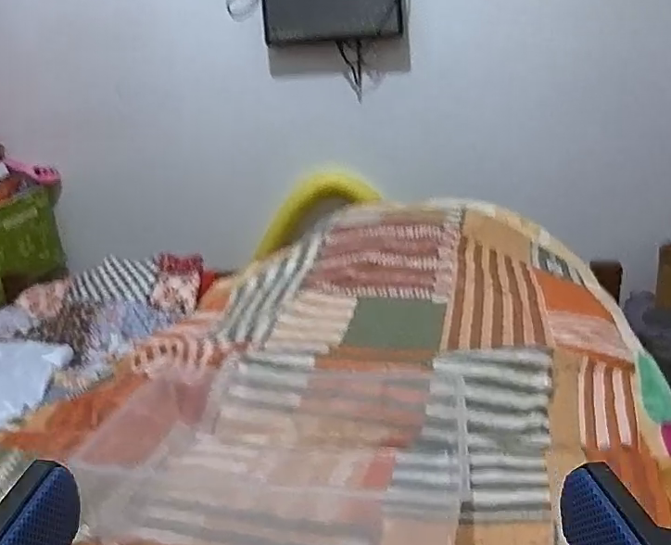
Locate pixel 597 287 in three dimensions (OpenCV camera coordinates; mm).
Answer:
(421, 20, 855)

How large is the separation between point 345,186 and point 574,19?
0.867m

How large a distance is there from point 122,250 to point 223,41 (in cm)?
81.5

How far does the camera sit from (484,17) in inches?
59.18

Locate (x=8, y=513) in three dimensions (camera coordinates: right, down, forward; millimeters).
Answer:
(-56, 41, 80)

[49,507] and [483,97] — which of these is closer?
[49,507]

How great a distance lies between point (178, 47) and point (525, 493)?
168.1 cm

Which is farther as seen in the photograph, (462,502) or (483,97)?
(483,97)

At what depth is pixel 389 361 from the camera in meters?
0.584

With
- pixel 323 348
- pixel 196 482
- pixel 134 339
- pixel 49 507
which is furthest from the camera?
pixel 134 339

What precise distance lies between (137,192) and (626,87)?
160.8 cm

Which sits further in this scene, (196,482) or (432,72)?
(432,72)

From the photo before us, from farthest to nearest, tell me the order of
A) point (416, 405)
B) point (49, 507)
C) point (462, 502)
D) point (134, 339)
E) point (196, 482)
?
point (134, 339), point (416, 405), point (196, 482), point (462, 502), point (49, 507)

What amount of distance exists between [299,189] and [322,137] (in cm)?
17.9

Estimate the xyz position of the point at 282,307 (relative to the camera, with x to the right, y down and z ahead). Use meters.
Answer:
(-0.066, 0.043, 0.712)

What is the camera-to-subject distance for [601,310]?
696mm

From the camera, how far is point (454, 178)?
1690 mm

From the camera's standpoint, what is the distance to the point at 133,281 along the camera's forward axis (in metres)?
1.211

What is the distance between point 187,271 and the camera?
4.026 feet

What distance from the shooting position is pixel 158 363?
2.081 feet

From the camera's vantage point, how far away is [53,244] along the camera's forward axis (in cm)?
186.9

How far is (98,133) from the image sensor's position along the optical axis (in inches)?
71.15

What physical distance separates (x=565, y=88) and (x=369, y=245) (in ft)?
3.564
